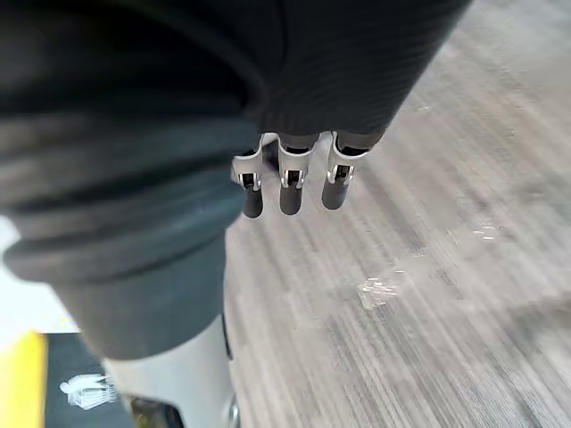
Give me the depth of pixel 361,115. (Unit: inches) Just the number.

2.9

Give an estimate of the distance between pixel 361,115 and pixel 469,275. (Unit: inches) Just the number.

20.2

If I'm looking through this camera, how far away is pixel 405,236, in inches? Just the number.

21.2

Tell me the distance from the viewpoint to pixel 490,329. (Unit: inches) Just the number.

17.2

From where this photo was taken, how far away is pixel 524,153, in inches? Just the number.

17.7

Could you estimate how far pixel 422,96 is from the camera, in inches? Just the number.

22.3

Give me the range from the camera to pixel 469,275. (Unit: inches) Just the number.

18.3

